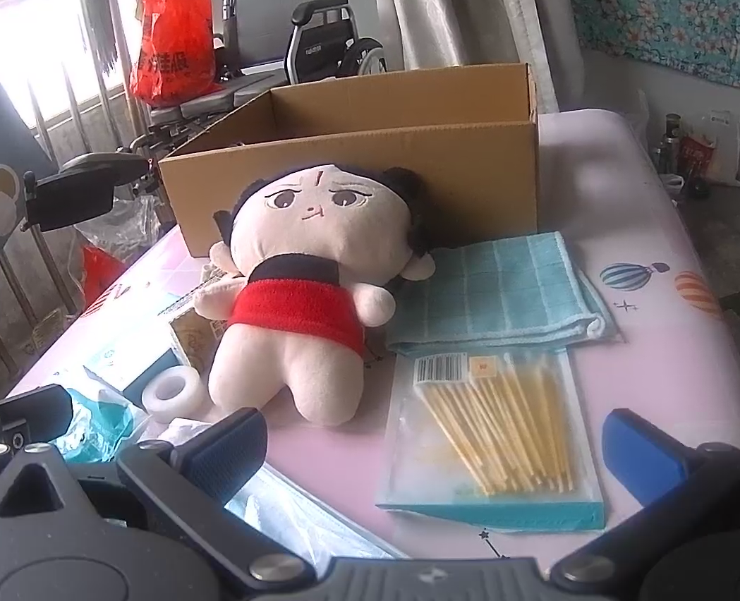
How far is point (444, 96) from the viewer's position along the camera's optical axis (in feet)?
2.16

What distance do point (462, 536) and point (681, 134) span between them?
1.80 m

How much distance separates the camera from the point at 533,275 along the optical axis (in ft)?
1.26

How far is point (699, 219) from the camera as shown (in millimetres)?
1406

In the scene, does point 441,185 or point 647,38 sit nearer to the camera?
point 441,185

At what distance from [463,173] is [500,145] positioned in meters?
0.04

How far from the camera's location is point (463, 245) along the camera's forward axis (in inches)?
18.28

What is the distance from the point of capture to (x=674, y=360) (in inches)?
11.07

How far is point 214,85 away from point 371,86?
105.5 cm

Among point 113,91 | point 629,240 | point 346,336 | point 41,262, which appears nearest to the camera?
point 346,336

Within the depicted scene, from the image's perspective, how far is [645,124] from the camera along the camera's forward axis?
1.51 m

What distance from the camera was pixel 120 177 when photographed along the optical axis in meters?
1.28

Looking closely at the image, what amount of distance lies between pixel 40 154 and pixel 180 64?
21.79 inches

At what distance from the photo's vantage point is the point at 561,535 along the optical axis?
21.7 cm

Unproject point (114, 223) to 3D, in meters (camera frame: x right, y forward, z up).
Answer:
(-0.838, 1.581, 0.247)

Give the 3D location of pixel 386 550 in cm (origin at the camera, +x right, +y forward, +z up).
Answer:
(0.6, 23.3, -11.9)

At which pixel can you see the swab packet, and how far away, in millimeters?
[496, 431], 271 millimeters

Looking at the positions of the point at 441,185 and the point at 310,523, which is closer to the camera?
the point at 310,523
